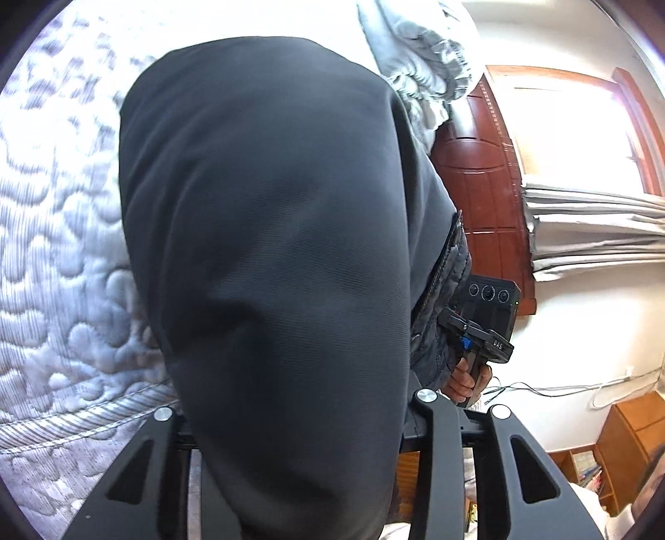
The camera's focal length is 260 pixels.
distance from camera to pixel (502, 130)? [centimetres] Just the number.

109.7

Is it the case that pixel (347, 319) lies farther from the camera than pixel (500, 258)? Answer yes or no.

No

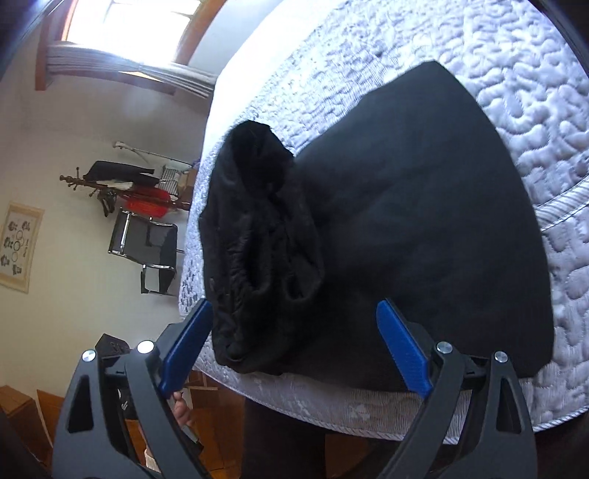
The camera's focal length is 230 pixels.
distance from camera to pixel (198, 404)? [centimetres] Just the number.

158.0

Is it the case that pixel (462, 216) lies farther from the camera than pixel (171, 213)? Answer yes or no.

No

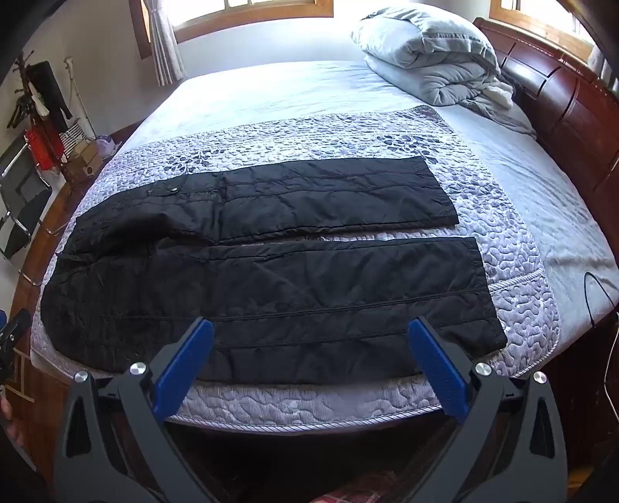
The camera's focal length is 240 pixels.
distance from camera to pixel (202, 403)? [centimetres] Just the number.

24.6

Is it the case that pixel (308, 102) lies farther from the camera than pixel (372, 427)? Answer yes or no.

Yes

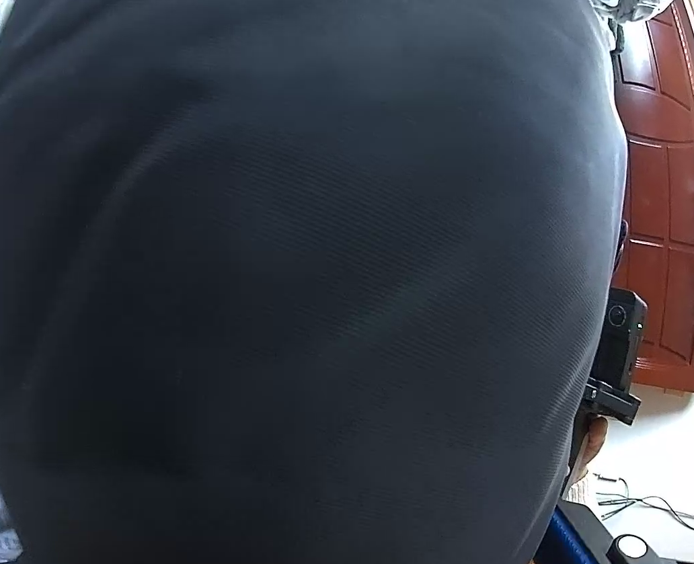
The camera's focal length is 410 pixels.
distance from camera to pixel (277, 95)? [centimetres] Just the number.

4.5

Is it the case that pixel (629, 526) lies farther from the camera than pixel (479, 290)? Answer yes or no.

Yes

